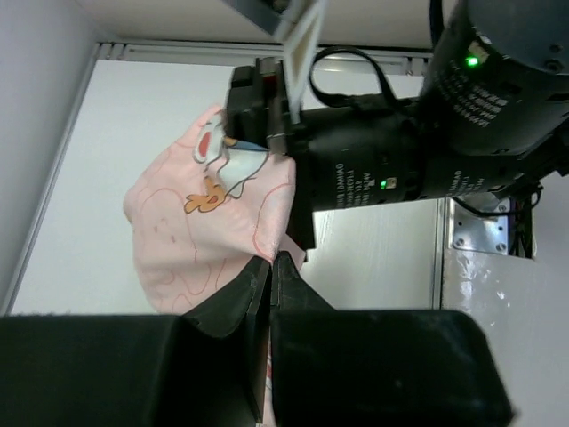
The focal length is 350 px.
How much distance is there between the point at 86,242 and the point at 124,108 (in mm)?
283

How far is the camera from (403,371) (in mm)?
31

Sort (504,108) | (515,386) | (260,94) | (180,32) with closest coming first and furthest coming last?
(504,108), (260,94), (515,386), (180,32)

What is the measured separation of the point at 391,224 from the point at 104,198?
527 millimetres

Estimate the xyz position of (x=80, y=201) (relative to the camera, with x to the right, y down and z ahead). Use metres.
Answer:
(-0.394, -0.032, 0.657)

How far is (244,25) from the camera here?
709mm

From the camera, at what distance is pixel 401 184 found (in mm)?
187

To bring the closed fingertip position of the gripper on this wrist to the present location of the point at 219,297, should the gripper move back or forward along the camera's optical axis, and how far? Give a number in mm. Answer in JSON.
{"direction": "back", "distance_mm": 57}

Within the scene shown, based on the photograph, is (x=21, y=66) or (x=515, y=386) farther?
(x=21, y=66)

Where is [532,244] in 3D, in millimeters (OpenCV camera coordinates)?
(384, 40, 538)

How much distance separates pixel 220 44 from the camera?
0.75 m

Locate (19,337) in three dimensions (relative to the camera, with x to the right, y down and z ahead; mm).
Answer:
(-26, 11, 33)

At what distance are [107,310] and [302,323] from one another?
0.65 meters

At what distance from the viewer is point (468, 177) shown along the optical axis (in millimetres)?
189

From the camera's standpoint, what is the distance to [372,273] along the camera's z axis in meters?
0.56

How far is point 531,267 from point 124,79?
32.92 inches

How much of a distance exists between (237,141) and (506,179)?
0.15 m

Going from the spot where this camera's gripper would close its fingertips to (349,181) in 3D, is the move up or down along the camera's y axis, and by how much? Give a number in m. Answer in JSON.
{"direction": "up", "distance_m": 0.036}

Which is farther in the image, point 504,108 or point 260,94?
point 260,94

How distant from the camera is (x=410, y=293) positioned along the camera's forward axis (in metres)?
0.54

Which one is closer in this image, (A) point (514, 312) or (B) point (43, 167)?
(A) point (514, 312)

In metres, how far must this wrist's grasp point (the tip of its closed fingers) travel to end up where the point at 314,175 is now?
0.05

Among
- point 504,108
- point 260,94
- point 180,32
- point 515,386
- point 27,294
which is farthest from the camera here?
point 180,32

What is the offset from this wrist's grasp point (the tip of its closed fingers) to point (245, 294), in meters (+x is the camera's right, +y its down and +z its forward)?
(-0.005, 0.004, -0.056)

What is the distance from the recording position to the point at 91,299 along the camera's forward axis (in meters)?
0.60

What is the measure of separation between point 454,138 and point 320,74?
568 mm

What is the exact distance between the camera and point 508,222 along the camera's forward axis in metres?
0.55
